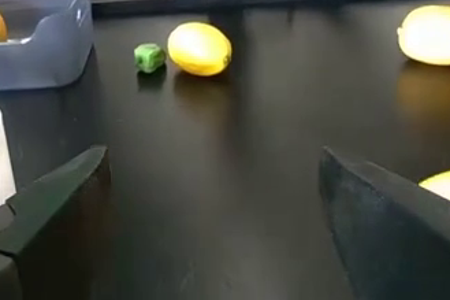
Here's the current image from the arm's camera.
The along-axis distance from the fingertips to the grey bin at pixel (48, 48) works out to 31 cm.
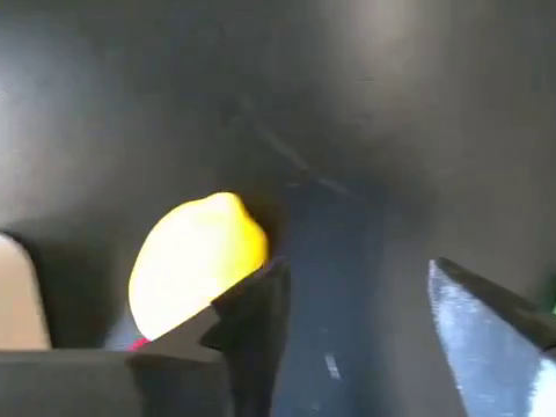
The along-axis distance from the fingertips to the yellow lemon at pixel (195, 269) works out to 4 cm.
